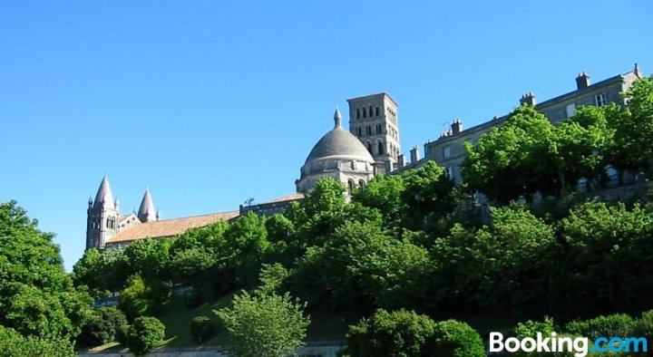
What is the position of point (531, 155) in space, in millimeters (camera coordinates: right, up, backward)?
(11778, 1332, -38094)

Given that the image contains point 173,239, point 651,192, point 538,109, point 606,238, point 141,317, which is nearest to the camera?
point 606,238

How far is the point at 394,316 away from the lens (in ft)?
85.0

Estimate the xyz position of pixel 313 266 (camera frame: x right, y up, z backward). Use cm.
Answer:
(-75, -506, -3788)

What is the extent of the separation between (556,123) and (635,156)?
1568 centimetres

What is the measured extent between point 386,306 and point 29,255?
20458 millimetres

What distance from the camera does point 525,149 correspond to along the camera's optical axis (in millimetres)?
39000

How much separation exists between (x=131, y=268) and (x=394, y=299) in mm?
38845

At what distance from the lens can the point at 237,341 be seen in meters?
31.8

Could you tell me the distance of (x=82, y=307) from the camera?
3825 cm

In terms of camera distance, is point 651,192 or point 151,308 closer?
point 651,192

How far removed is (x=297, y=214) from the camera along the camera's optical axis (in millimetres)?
57031

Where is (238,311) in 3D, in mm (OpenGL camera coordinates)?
(-4267, -6478, -32250)

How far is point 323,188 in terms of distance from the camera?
56.1 meters

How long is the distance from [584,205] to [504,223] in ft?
11.6

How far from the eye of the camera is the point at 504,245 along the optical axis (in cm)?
2817

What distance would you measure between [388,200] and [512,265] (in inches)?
899

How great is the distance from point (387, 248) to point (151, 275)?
3226cm

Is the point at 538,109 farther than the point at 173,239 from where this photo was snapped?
No

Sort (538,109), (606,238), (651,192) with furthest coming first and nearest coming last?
1. (538,109)
2. (651,192)
3. (606,238)

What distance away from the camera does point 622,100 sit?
155 feet

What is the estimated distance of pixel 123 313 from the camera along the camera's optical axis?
1989 inches

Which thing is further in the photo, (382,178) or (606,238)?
(382,178)
